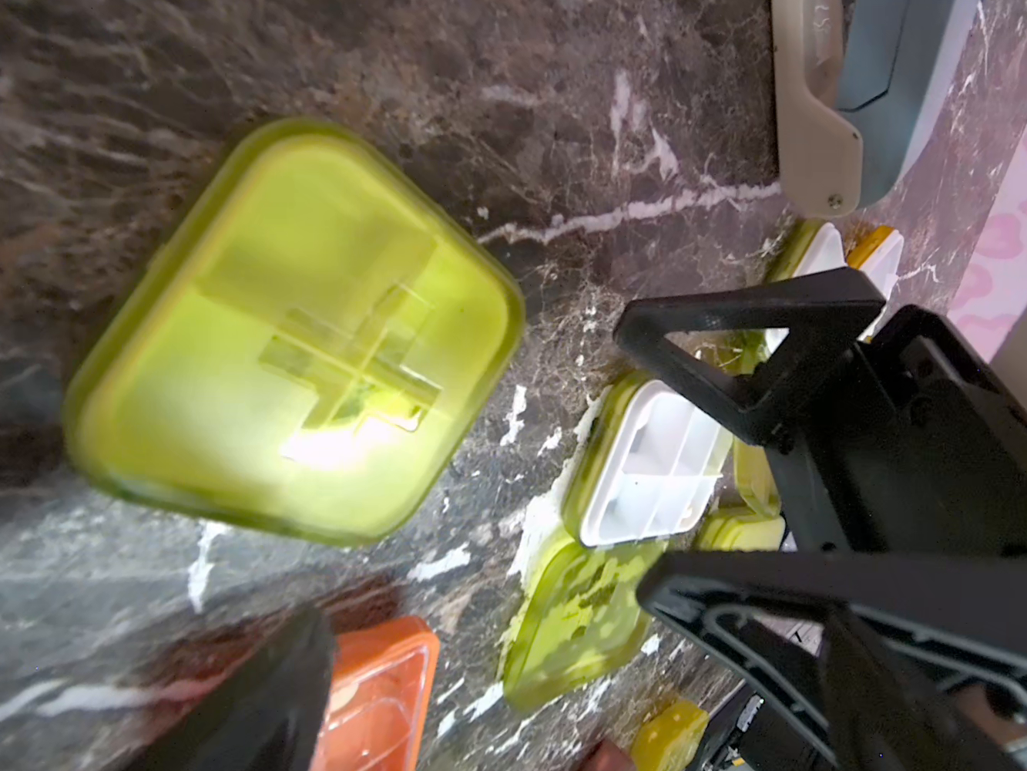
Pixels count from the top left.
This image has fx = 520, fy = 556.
How wide does the hand have to open to take the small lime pillbox seen at (298,339) (meters)? -> 0.069
depth from camera for the blue-grey stapler seen at (884,26)
I need it in meters. -> 0.171
Camera distance of the small lime pillbox seen at (298,339) (meters)? -> 0.096
Distance between the small lime pillbox seen at (298,339) and the blue-grey stapler seen at (884,26) please
I need it in meters. -> 0.197
